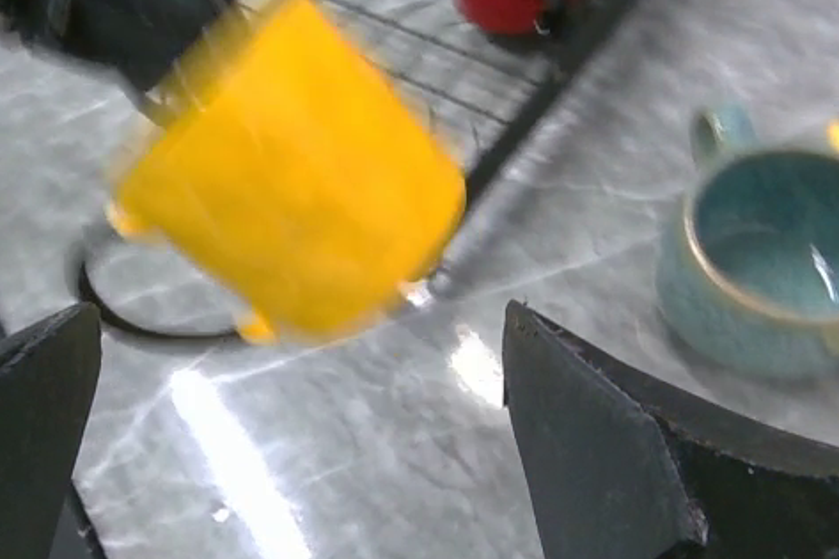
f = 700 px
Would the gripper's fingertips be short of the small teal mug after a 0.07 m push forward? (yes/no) Yes.
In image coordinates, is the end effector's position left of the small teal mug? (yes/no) Yes.
